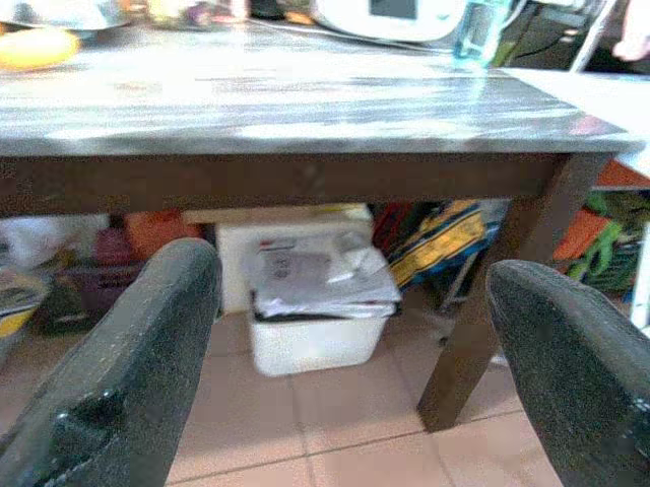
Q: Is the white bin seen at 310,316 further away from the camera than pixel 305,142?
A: yes
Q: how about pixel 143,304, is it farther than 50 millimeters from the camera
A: yes
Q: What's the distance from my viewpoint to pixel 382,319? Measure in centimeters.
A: about 89.2 centimeters
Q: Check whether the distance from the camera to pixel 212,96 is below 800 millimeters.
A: yes
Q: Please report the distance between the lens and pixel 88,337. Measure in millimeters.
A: about 65 millimeters
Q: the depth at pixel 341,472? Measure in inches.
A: about 32.1 inches
